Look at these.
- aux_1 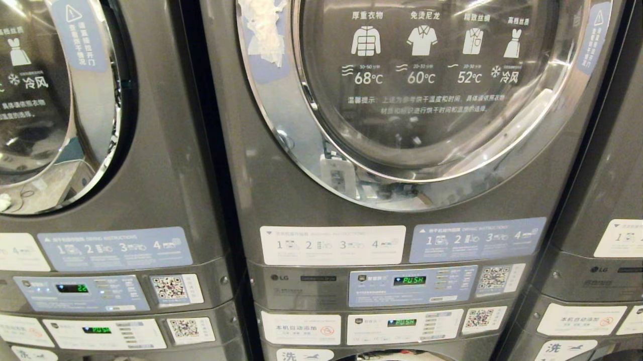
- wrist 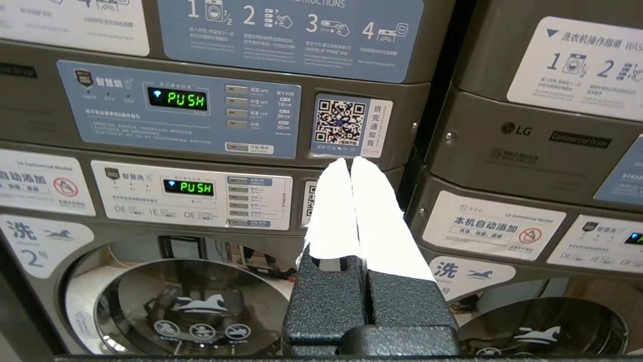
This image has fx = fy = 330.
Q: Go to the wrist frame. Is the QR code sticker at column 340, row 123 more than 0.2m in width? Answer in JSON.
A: {"estimate": false}
